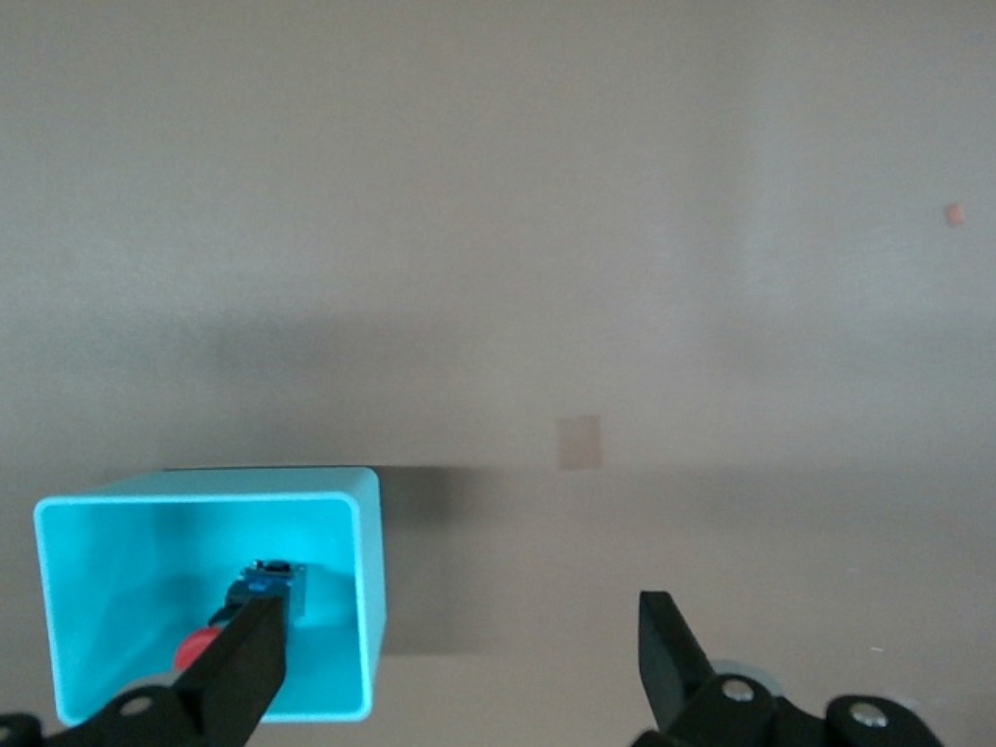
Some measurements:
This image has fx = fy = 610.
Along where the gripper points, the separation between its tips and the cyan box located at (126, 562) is 139 millimetres.
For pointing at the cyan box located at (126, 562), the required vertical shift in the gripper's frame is down.
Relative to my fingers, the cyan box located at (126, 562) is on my left.
